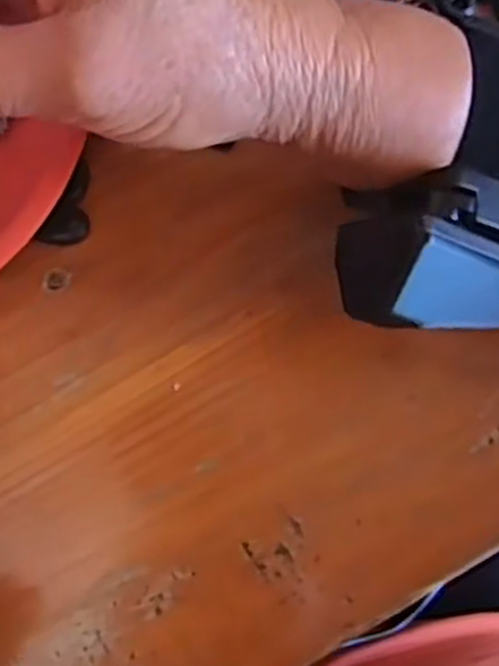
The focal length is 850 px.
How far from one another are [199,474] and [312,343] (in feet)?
0.206

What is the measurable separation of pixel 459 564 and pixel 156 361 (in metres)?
0.129

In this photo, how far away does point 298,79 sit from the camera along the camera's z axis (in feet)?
0.712

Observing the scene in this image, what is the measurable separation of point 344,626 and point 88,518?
0.316 ft

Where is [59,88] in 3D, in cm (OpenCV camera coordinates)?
(-4.6, -6.0, 20.0)

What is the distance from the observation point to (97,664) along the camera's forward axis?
0.292 m

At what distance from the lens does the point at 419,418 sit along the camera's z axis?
317 millimetres

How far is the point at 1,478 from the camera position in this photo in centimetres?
29.6

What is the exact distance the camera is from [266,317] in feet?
1.033

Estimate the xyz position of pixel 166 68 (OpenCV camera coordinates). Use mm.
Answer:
(-20, -64, 202)

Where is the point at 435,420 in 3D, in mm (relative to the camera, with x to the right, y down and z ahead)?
(66, 31, 318)

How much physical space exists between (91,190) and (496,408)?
0.169 meters

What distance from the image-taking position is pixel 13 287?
0.307 m

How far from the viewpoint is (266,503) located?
1.005 ft

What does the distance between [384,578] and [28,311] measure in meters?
0.159

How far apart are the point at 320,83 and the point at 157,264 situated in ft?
0.382

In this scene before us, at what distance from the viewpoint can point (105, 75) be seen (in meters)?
0.198

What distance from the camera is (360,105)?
22.5 cm
